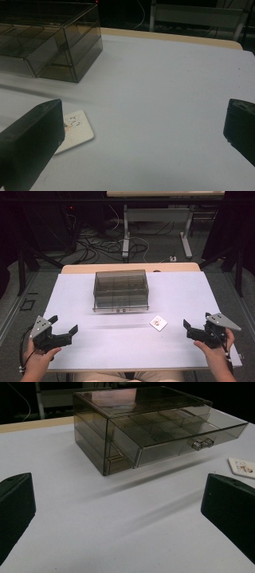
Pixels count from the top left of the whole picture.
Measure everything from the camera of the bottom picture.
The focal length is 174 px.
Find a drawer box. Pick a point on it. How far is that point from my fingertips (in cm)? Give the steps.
Where the fingertips would meet: at (122, 480), depth ≈ 11.2 cm
Drawer box: at (153, 426), depth ≈ 30.0 cm
Ahead = object depth − fingertip depth = 30.0 − 11.2 = 18.8 cm
Right of the fingertips ≈ 7.1 cm
Down from the fingertips ≈ -9.2 cm
Total distance = √(ahead² + right² + down²) = √(18.8² + 7.1² + (-9.2)²) = 22.1 cm
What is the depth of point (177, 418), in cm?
31.7
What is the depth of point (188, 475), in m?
0.324
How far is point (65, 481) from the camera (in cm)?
28.8
